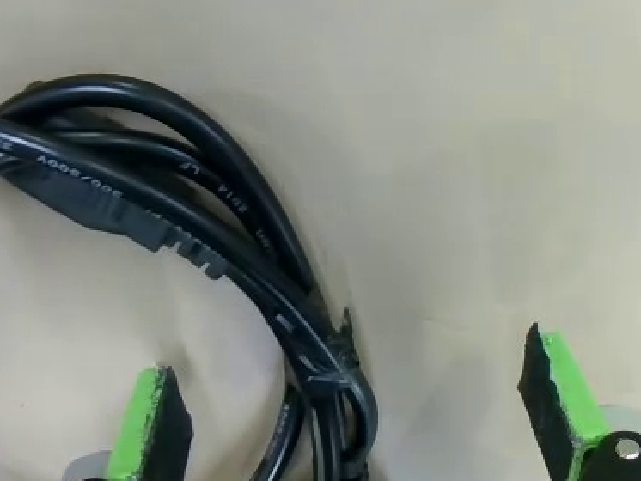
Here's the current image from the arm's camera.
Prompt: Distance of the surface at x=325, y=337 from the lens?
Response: Maybe 14 cm.

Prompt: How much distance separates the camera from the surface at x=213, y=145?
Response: 13 cm or so.

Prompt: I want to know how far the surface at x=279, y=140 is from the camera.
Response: Close to 14 cm.

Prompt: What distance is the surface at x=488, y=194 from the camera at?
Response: The depth is 15 cm.

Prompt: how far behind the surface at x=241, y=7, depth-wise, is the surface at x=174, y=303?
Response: Looks like 2 cm.

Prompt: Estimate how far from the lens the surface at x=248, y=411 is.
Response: Roughly 17 cm.

